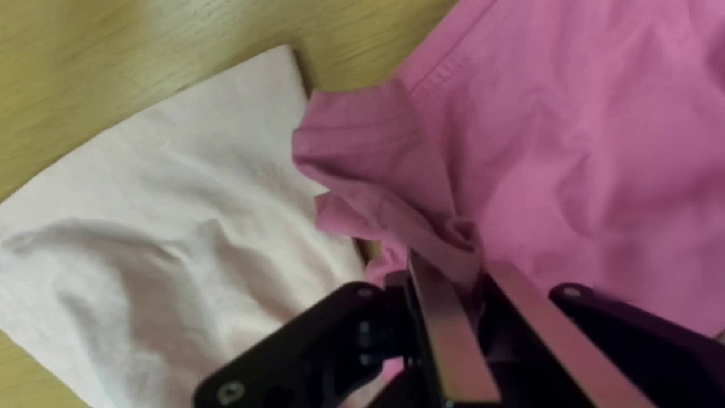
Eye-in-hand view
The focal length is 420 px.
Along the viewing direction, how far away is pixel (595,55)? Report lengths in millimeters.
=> roughly 174 mm
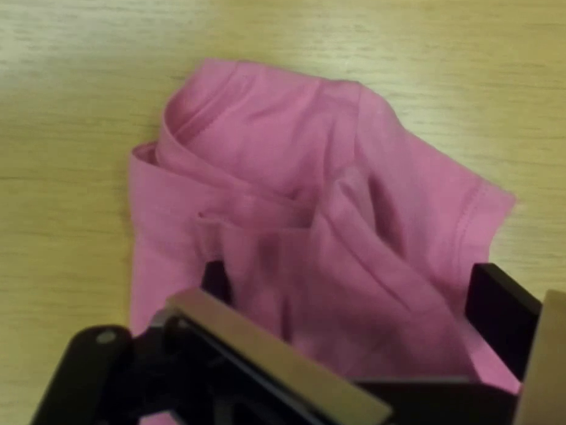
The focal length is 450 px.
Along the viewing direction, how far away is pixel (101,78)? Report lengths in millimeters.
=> roughly 186 mm
